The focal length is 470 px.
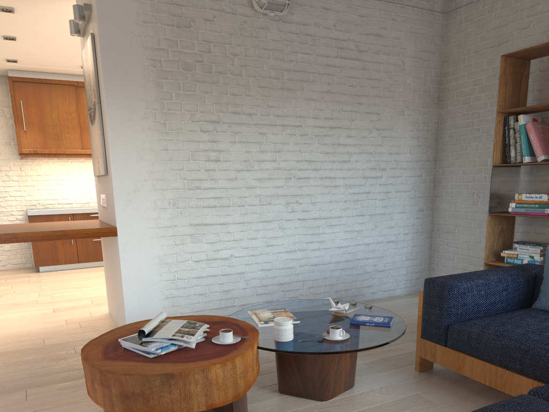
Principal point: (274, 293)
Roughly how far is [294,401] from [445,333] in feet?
3.27

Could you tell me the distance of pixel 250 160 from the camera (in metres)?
3.99

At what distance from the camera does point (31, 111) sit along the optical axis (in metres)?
6.62

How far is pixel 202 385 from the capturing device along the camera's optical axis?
2044mm

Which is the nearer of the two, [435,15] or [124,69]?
[124,69]

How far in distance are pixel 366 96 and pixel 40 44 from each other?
3782mm

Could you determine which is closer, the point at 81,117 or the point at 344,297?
the point at 344,297

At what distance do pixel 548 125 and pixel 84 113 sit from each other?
20.1ft

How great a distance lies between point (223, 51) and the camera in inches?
146

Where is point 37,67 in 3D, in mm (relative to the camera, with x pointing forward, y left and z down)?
(6342, 3212, -3056)

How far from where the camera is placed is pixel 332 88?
4.22m

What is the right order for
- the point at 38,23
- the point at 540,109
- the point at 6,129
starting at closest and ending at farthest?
the point at 540,109 < the point at 38,23 < the point at 6,129

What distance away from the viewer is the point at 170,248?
382cm

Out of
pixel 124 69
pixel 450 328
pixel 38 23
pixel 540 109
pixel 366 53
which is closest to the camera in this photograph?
pixel 450 328

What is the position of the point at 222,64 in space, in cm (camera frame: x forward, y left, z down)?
(373, 41, -183)

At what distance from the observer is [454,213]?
485 centimetres

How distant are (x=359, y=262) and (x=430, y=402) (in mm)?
2300

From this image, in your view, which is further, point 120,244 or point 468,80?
point 468,80

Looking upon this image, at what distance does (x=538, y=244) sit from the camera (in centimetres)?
378

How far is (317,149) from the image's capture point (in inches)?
168

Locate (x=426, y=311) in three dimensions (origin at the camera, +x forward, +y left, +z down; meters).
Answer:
(2.89, -0.94, 0.12)

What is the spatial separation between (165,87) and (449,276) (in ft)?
8.21

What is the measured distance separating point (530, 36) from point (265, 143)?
7.85 feet
